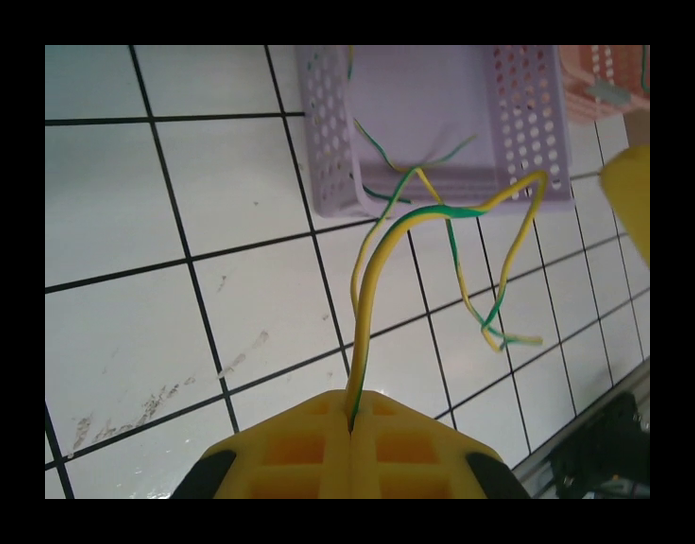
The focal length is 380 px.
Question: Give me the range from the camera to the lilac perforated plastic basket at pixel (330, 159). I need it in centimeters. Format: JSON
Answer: {"estimate_cm": 27.6}

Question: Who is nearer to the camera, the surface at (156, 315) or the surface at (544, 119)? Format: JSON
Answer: {"estimate": "surface at (156, 315)"}

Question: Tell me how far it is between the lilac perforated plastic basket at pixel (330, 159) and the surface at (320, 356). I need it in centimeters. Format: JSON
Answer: {"estimate_cm": 15.6}

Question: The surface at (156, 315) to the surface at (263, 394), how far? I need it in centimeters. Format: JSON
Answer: {"estimate_cm": 9.7}

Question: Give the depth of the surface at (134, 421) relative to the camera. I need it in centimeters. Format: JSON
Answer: {"estimate_cm": 23.9}

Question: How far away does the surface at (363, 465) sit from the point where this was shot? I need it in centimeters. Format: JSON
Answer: {"estimate_cm": 6.1}

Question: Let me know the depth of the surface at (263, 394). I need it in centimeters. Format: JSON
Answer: {"estimate_cm": 28.2}

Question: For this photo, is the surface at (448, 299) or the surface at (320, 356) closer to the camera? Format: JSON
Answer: {"estimate": "surface at (320, 356)"}

